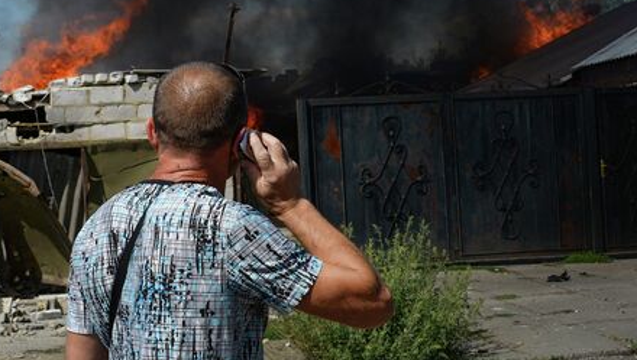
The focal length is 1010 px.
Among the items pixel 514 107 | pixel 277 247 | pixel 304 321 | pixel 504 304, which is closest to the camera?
pixel 277 247

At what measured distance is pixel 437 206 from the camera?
10848 millimetres

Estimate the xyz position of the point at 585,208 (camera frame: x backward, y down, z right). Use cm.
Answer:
(-1103, 31, 291)

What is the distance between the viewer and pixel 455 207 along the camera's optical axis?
10.9 m

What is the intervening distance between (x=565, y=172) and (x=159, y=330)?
30.9 feet

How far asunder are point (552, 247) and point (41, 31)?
54.5 feet

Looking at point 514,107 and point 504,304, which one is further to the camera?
point 514,107

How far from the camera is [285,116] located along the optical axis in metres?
18.6

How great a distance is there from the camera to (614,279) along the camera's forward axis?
9.68m

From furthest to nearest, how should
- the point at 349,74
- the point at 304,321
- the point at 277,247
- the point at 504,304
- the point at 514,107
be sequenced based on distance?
the point at 349,74
the point at 514,107
the point at 504,304
the point at 304,321
the point at 277,247

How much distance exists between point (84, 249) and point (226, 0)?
22752 millimetres

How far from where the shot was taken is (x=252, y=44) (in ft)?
81.0

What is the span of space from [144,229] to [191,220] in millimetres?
110

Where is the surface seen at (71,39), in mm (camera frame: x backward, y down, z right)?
(-23244, -3264, -5739)

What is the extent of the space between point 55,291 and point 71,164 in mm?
1445

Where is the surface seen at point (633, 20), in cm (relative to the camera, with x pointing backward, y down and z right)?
(-2089, -330, 652)

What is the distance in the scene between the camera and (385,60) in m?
23.9

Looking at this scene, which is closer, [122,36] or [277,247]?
[277,247]

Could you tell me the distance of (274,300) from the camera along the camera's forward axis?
2.05 meters

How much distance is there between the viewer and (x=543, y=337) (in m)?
7.04

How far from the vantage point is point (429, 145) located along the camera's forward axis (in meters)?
10.8

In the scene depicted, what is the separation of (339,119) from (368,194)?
862mm

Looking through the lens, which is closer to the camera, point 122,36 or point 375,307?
point 375,307
